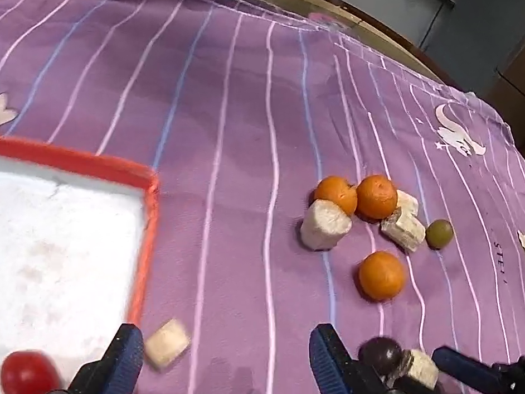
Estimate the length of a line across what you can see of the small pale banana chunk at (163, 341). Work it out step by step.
Actual span: about 1.7 cm
Edges: (154, 331), (177, 358)
Span in pixels = sqrt((177 - 154)^2 + (358 - 331)^2) = 35 px
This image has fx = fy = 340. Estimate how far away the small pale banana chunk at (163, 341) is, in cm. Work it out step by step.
Distance = focal length * actual span / span in pixels = 340 * 1.7 / 35 = 16.5 cm
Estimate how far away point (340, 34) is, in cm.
45.5
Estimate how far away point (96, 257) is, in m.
0.192
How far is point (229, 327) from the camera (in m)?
0.194
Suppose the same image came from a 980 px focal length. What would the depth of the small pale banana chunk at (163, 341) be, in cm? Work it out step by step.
Distance = focal length * actual span / span in pixels = 980 * 1.7 / 35 = 47.6 cm
